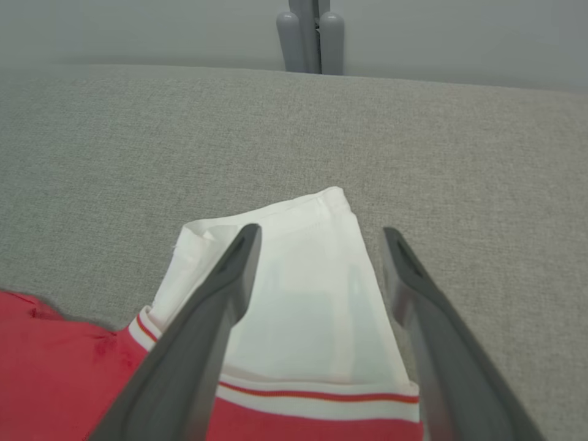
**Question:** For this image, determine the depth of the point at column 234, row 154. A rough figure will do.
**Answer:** 9 inches

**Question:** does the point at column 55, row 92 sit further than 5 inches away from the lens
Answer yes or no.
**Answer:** yes

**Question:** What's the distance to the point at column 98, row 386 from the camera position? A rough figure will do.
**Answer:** 7 inches

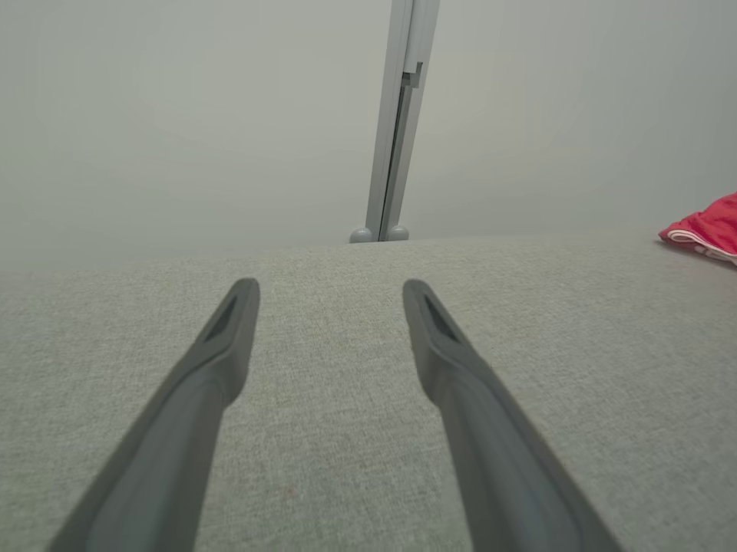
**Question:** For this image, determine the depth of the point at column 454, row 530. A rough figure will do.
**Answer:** 5 inches

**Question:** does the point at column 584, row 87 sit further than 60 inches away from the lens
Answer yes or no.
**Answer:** no

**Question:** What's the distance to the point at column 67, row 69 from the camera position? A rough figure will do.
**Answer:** 16 inches

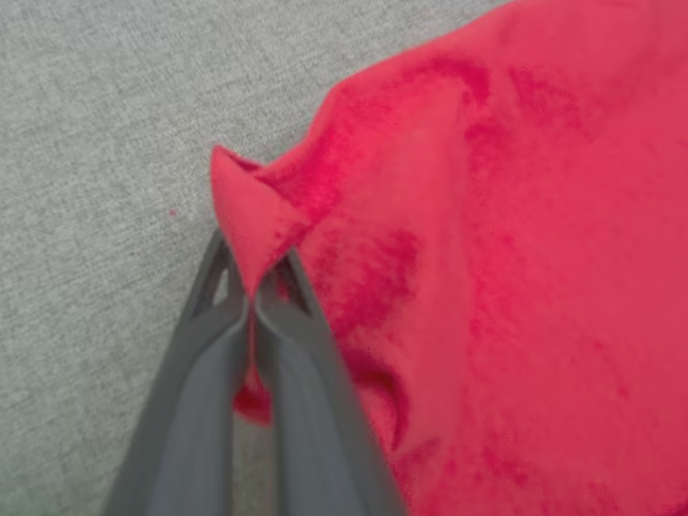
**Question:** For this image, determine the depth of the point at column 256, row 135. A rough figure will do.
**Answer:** 5 inches

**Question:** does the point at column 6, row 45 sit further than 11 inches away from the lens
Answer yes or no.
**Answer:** no

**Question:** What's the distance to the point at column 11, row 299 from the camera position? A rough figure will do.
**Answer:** 5 inches

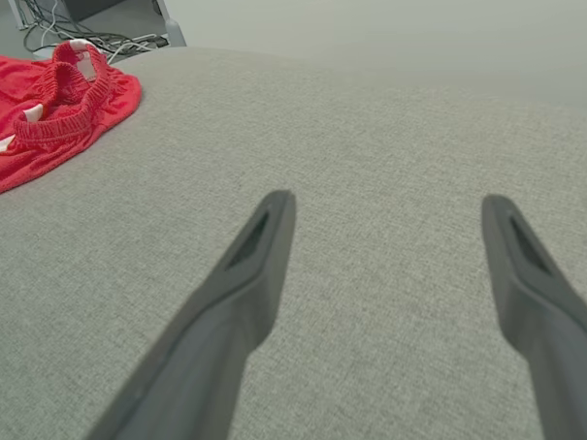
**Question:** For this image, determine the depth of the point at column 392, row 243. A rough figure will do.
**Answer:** 11 inches

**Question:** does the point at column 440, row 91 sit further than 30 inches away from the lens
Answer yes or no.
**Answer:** no

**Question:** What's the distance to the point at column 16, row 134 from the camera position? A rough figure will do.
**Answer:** 17 inches

